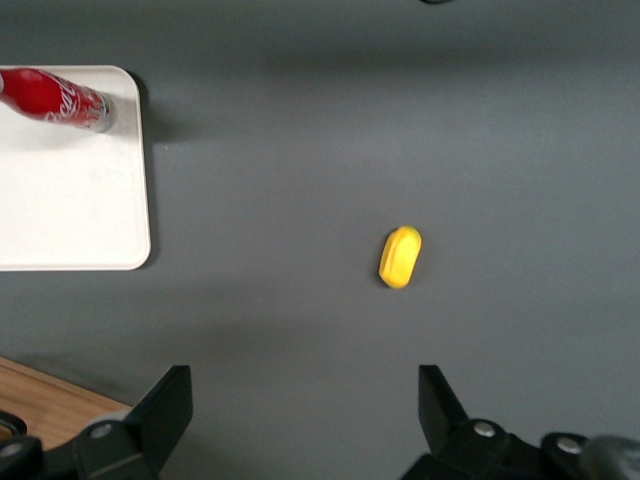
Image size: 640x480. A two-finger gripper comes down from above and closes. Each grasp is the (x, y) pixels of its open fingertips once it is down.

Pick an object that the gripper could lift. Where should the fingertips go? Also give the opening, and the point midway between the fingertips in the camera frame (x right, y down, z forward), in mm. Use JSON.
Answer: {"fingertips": [[373, 253], [417, 262]], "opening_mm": 62, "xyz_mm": [96, 23, 521]}

